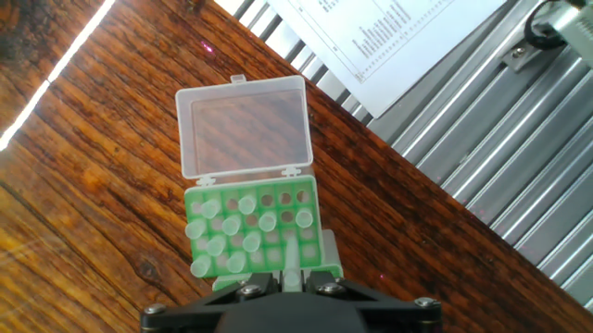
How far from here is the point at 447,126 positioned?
50.7 centimetres

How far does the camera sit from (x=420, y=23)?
0.492 m

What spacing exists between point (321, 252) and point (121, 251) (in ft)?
0.958

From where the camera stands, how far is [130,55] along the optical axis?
1.679 feet

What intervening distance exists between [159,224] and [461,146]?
38.8 centimetres

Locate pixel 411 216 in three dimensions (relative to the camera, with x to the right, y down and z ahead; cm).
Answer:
(13.9, 6.7, 52.0)

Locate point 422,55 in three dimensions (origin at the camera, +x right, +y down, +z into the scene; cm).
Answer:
(14.4, -12.6, 49.5)

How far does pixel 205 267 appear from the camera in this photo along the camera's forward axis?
384 millimetres

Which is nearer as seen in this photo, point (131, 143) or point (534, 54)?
point (534, 54)

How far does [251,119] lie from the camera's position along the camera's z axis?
1.395 feet

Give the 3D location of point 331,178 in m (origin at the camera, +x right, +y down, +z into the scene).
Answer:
(0.039, 0.019, 0.519)

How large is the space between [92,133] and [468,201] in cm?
47.4

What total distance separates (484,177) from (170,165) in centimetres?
38.8

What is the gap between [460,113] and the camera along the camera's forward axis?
1.656 feet

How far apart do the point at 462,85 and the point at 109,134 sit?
1.428 feet

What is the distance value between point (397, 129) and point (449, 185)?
0.308 ft

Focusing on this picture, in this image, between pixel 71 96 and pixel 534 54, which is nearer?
pixel 534 54

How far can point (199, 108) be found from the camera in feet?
1.387

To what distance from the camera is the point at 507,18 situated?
48.9cm

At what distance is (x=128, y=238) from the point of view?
53.9cm
